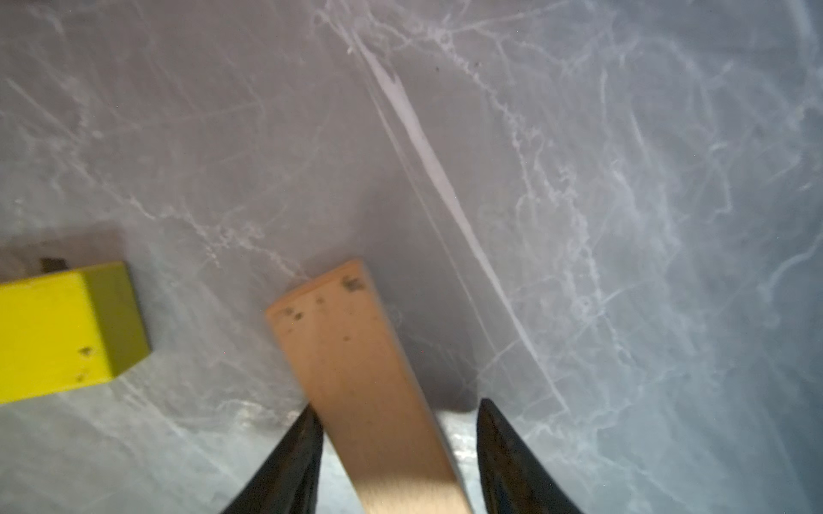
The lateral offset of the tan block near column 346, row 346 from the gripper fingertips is 1.5 cm left.
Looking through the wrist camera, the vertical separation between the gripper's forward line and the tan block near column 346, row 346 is 3.1 cm up.
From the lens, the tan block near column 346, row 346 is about 7.8 cm away.
